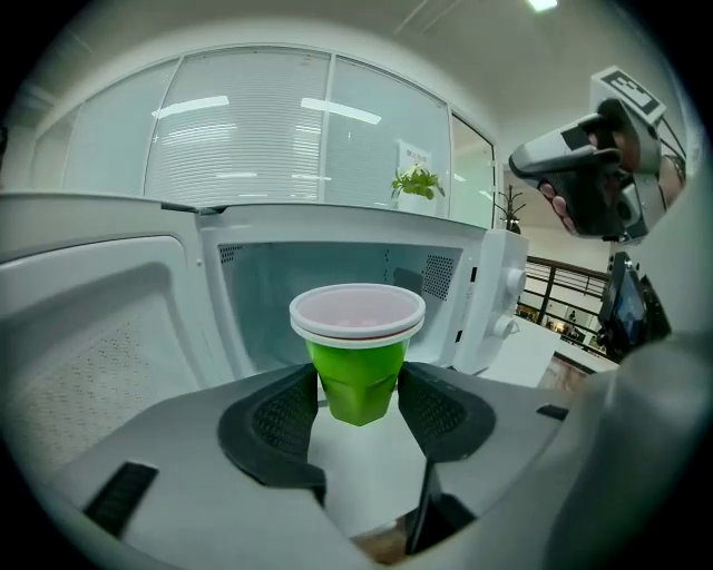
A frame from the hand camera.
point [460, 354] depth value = 10 in
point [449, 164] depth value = 49 in
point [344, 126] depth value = 34 in
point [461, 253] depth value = 8 in
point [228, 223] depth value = 5 in
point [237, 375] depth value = 6 in
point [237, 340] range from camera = 6 in
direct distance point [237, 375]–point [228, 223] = 7 in
